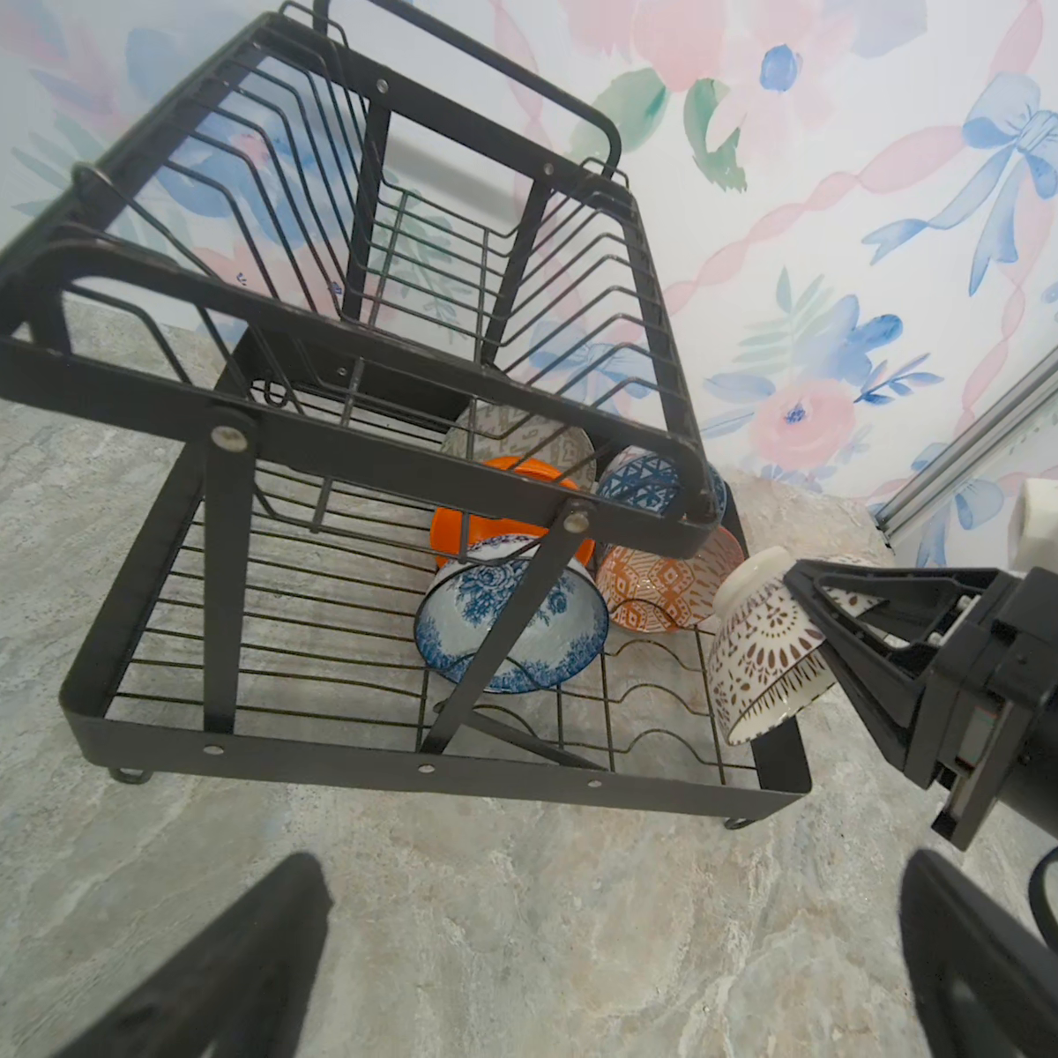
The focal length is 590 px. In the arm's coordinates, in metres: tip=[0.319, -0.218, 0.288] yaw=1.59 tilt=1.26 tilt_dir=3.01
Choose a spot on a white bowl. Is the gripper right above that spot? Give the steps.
White bowl: at (762, 642)
Spot straight below the gripper: below the image
Error right in the image ≈ 0.108 m
Error up in the image ≈ 0.121 m
Image right, in the arm's axes = (cos(yaw), sin(yaw)) = (cos(1.59), sin(1.59)) = (-0.019, 1.000)
Image up, in the arm's axes = (-sin(yaw), cos(yaw)) = (-1.000, -0.019)
Move = error right × image right + error up × image up = 0.108 × (-0.019, 1.000) + 0.121 × (-1.000, -0.019) = (-0.123, 0.106) m
New position = tip + move = (0.319, -0.218) + (-0.123, 0.106) = (0.196, -0.112) m
Distance to move = √((-0.123)² + 0.106²) = 0.162 m
Lined up (within 0.02 m)? 0.162 ≥ 0.02, so no
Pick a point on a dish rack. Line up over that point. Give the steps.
Dish rack: at (421, 778)
Spot straight below the gripper: below the image
Error right in the image ≈ 0.002 m
Error up in the image ≈ 0.108 m
Image right, in the arm's axes = (cos(yaw), sin(yaw)) = (cos(1.59), sin(1.59)) = (-0.019, 1.000)
Image up, in the arm's axes = (-sin(yaw), cos(yaw)) = (-1.000, -0.019)
Move = error right × image right + error up × image up = 0.002 × (-0.019, 1.000) + 0.108 × (-1.000, -0.019) = (-0.108, 0.000) m
New position = tip + move = (0.319, -0.218) + (-0.108, 0.000) = (0.211, -0.218) m
Distance to move = √((-0.108)² + 0.000²) = 0.108 m
Lined up to begin with (within 0.02 m)? 0.108 ≥ 0.02, so no
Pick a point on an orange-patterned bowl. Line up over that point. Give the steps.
Orange-patterned bowl: at (661, 587)
Spot straight below the gripper: below the image
Error right in the image ≈ 0.168 m
Error up in the image ≈ 0.298 m
Image right, in the arm's axes = (cos(yaw), sin(yaw)) = (cos(1.59), sin(1.59)) = (-0.019, 1.000)
Image up, in the arm's axes = (-sin(yaw), cos(yaw)) = (-1.000, -0.019)
Move = error right × image right + error up × image up = 0.168 × (-0.019, 1.000) + 0.298 × (-1.000, -0.019) = (-0.301, 0.162) m
New position = tip + move = (0.319, -0.218) + (-0.301, 0.162) = (0.018, -0.056) m
Distance to move = √((-0.301)² + 0.162²) = 0.342 m
Lined up to begin with (within 0.02 m)? 0.342 ≥ 0.02, so no
